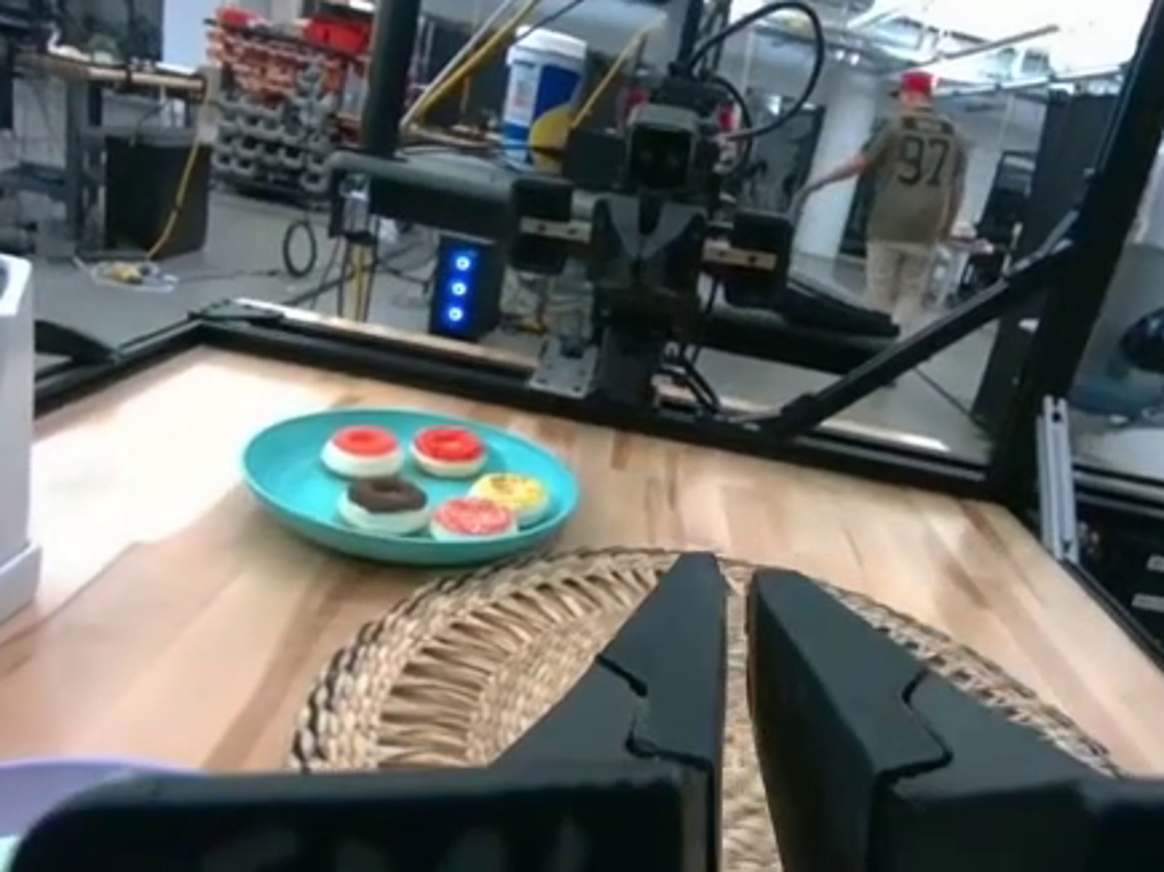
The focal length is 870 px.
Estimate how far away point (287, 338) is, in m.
0.611
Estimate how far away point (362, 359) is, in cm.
61.7
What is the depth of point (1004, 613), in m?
0.473
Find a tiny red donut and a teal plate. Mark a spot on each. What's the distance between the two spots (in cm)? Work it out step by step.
Tiny red donut: at (434, 445), depth ≈ 47.3 cm
Teal plate: at (311, 517), depth ≈ 37.3 cm
Gap in the image plane ≈ 4.1 cm
Depth gap = 47.3 − 37.3 = 10.0 cm
Straight-line distance = √(gap in the image plane² + depth gap²) = √(4.1² + 10.0²) = 10.8 cm
